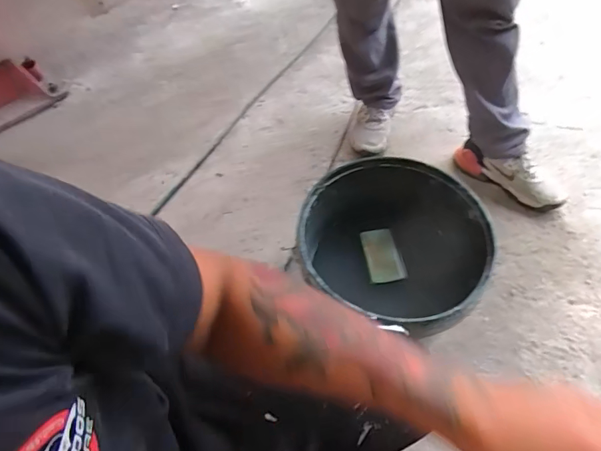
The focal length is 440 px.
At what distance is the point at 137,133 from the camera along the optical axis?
129.6 centimetres

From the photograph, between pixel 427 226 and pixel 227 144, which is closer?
pixel 427 226

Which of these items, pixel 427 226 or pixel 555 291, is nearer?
pixel 427 226

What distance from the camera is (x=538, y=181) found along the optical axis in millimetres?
1027

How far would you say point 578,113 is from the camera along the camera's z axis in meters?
1.231

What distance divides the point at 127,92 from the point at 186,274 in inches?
47.79

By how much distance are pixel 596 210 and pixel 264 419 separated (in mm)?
995

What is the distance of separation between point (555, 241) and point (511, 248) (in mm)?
105

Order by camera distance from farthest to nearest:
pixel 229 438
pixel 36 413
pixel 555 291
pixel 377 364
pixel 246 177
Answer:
pixel 246 177 → pixel 555 291 → pixel 229 438 → pixel 377 364 → pixel 36 413

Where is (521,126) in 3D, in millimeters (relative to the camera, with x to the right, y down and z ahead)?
(525, -235, 1021)

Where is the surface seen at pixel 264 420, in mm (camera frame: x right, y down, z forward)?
(-37, 203, 463)

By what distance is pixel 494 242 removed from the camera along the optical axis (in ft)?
2.179

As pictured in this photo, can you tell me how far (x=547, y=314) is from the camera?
0.919 metres

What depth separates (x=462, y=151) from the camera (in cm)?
111.0

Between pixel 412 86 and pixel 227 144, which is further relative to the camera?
pixel 412 86

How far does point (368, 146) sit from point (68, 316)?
1026 mm

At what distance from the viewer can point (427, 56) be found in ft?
4.903

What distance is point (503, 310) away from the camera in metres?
0.932

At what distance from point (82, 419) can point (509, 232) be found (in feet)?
3.262

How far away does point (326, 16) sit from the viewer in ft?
5.114

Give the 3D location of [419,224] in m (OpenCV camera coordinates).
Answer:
(0.222, -0.002, 0.807)

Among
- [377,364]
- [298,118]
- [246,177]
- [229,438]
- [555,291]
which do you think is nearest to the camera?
[377,364]

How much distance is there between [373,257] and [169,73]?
0.952 meters
